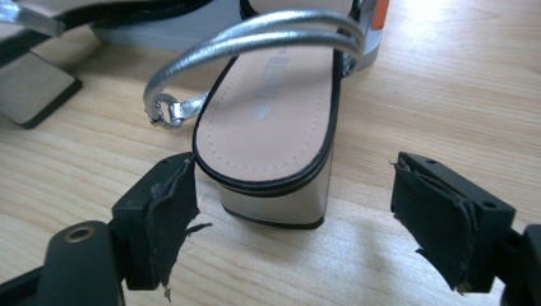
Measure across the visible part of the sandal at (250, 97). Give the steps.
Physical span ≈ 7.1 cm
Endpoints: (157, 74), (337, 119)
Span in pixels = √((337 − 157)² + (119 − 74)²) = 186 px
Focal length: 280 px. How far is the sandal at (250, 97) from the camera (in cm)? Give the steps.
Depth = focal length × physical span / span in pixels = 280 × 7.1 / 186 = 10.7 cm
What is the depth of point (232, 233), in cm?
13.4
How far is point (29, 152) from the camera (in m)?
0.179
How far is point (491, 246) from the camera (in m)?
0.063
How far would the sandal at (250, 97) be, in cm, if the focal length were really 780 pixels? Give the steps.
Depth = focal length × physical span / span in pixels = 780 × 7.1 / 186 = 29.8 cm
